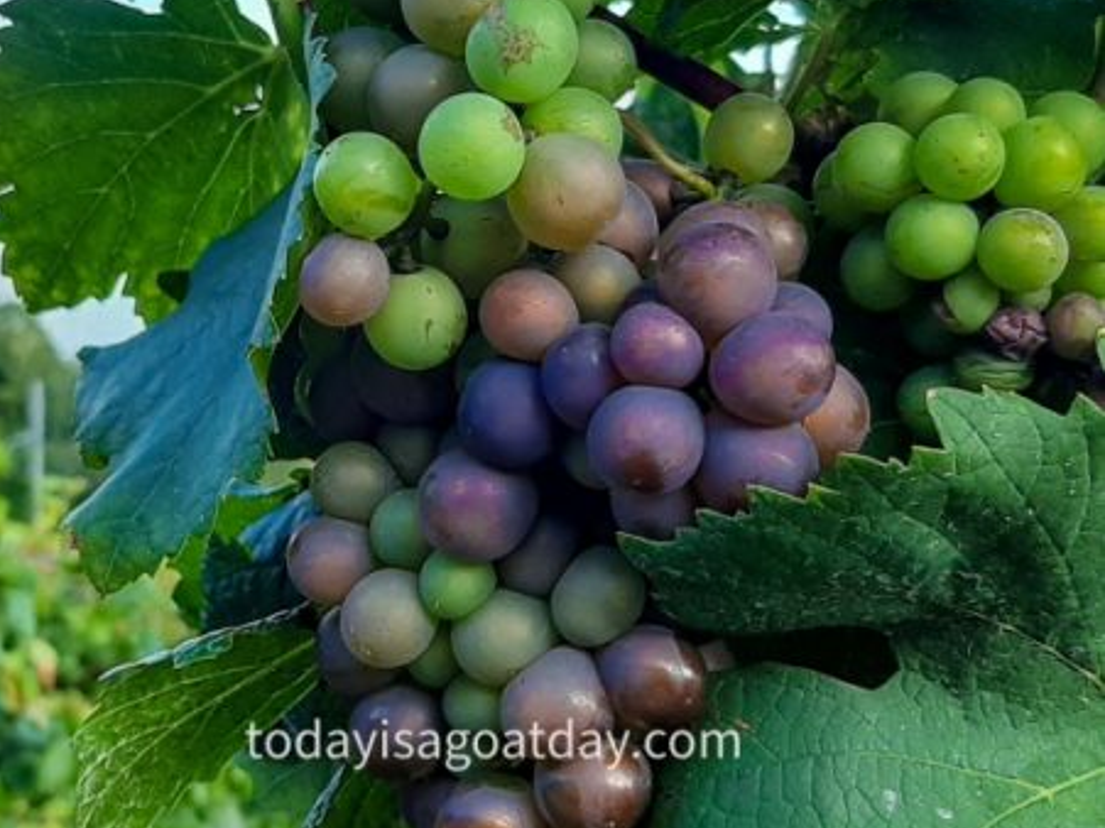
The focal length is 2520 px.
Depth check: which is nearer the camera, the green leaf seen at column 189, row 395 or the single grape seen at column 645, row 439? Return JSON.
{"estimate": "single grape"}
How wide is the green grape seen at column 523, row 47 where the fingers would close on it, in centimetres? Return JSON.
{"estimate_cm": 1.5}
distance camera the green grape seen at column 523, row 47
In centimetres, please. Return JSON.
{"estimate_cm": 31.8}
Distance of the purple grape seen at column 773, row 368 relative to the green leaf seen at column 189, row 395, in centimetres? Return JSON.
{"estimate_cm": 9.5}
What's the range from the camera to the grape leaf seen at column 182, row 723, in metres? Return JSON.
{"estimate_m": 0.379}
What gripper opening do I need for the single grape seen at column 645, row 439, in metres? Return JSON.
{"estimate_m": 0.014}
